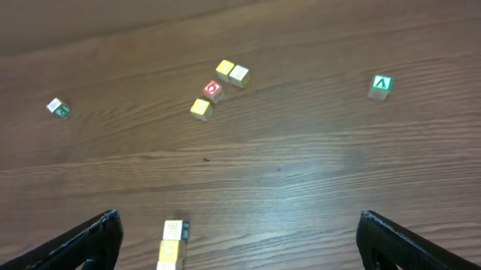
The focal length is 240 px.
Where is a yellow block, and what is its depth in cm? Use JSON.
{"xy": [173, 247], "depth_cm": 38.1}
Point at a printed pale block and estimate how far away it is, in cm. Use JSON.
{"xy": [176, 228], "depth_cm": 39.1}
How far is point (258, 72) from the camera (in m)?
0.516
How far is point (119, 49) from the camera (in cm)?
64.6
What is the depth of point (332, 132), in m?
0.429
